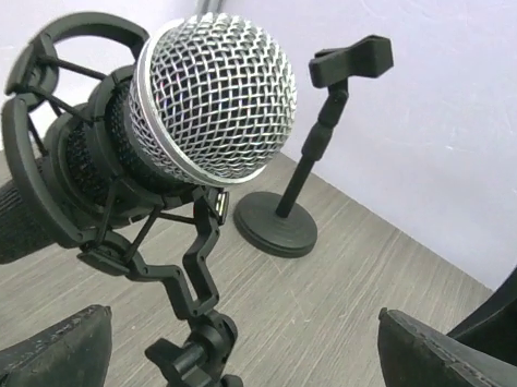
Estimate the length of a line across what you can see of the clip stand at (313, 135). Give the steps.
Actual span: about 23.5 cm
Opposite edges: (264, 250), (353, 44)
Apparent span = sqrt((353 - 264)^2 + (250 - 44)^2) = 224 px
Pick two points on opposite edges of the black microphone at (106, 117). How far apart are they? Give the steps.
Actual span: about 9.1 cm
Opposite edges: (6, 157), (280, 49)
Apparent span = sqrt((280 - 6)^2 + (157 - 49)^2) = 295 px
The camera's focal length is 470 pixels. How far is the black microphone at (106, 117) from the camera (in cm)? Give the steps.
Distance = focal length * actual span / apparent span = 470 * 9.1 / 295 = 14.5 cm
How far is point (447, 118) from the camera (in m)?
0.62
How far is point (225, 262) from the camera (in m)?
0.52
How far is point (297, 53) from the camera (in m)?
0.69
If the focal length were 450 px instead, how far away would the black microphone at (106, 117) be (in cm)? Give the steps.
Distance = focal length * actual span / apparent span = 450 * 9.1 / 295 = 13.9 cm
